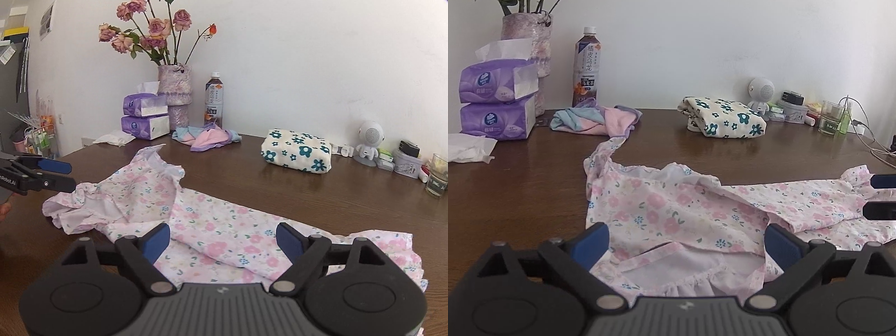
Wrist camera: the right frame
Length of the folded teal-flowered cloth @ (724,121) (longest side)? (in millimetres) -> 189
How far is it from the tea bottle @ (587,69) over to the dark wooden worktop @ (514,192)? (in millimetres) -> 378
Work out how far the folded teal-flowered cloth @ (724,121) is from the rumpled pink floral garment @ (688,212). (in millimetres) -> 312
